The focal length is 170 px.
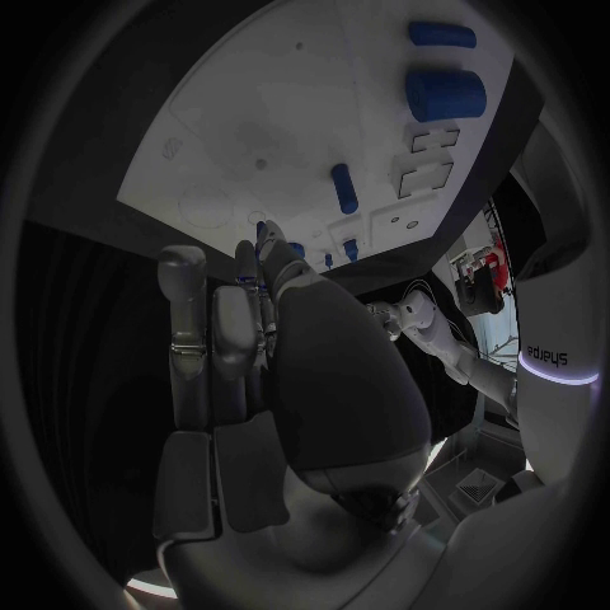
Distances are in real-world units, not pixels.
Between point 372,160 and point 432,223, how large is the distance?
22.1cm

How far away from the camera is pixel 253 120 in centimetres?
8.5

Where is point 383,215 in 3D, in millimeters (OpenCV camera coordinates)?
(122, -106, 224)

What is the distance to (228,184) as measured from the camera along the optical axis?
0.463 ft

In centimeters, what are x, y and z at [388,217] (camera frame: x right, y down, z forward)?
(13.4, -10.6, 23.0)

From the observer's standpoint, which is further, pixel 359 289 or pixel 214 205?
pixel 359 289

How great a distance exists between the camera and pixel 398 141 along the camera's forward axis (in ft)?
0.40

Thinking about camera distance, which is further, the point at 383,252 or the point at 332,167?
the point at 383,252

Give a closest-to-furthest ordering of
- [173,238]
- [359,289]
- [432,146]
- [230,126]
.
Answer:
[230,126] < [432,146] < [173,238] < [359,289]

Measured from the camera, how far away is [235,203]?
16.6 centimetres

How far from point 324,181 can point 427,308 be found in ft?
1.38

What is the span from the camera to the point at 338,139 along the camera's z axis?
10.9cm

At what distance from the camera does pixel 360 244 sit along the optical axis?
0.31 metres

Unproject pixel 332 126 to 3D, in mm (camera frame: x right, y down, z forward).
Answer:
(23, -105, 99)

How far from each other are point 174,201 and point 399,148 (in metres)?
0.23

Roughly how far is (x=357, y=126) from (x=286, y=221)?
4.98 inches

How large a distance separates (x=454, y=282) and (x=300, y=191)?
6.116ft

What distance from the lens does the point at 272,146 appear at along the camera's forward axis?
0.11m

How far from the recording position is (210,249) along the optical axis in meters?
0.23

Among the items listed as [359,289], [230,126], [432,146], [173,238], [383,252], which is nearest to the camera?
[230,126]

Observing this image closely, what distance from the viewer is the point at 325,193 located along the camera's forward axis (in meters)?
0.17

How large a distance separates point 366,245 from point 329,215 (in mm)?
136

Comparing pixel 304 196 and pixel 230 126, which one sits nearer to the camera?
pixel 230 126
